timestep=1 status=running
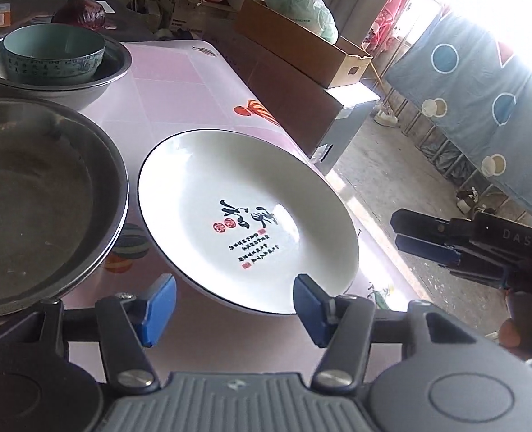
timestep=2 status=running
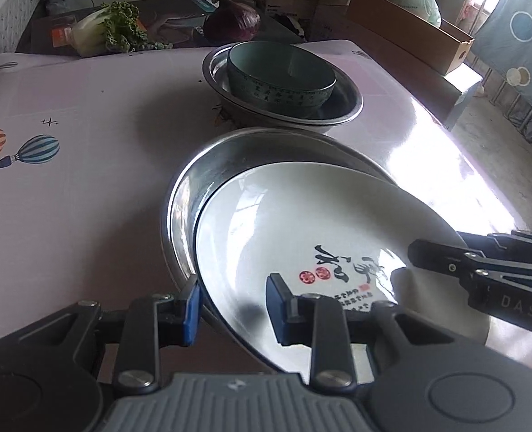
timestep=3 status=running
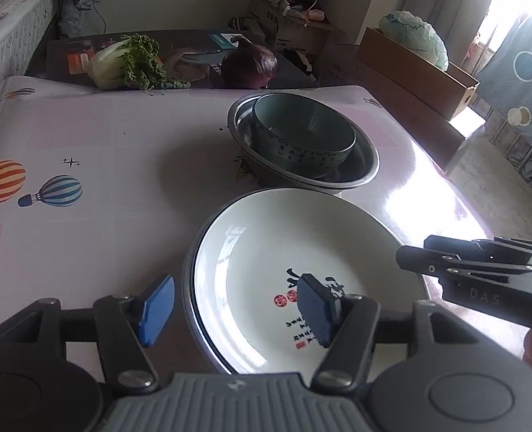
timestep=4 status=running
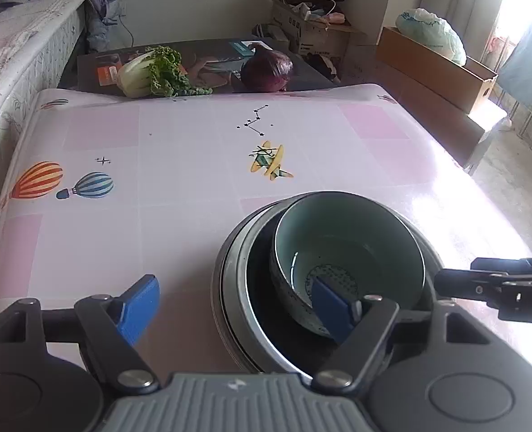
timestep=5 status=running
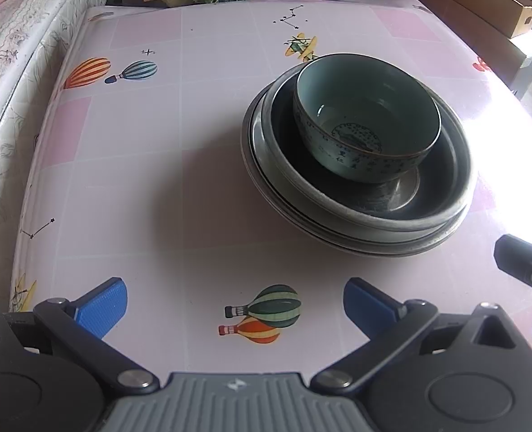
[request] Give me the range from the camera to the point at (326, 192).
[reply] 24.1 cm.
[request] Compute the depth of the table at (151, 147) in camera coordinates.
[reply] 28.8 cm.
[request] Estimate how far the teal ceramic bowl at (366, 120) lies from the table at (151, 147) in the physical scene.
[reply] 19.4 cm.
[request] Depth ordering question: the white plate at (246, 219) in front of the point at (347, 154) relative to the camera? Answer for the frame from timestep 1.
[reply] Yes.
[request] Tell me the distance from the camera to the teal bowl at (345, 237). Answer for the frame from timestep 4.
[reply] 27.0 cm.
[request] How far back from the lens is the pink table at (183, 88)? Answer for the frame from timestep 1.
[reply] 39.6 cm.
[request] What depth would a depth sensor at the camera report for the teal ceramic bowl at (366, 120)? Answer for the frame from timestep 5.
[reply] 27.6 cm.
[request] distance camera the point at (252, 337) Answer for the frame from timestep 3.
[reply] 22.0 cm.
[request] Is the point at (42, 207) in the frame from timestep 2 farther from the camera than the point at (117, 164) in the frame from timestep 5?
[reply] No.
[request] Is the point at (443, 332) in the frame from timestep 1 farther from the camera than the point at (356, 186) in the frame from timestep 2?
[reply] No.
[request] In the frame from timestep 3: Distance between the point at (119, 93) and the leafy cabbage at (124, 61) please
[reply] 8.1 cm.
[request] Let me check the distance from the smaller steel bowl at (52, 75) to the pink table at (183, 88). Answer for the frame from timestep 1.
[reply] 18.5 cm.
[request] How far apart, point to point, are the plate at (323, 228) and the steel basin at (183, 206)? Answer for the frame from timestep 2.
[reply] 8.9 cm.
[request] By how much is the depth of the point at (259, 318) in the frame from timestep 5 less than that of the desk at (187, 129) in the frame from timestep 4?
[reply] 19.8 cm.
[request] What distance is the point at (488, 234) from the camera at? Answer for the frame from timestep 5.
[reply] 26.1 cm.
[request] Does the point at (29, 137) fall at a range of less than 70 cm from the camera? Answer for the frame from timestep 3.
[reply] Yes.
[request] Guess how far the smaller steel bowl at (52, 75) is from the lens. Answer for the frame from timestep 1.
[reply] 23.7 cm.
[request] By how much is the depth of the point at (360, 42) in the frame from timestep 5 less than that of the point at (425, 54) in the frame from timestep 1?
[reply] 157.6 cm.
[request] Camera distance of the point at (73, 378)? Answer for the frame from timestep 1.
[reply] 5.3 cm.
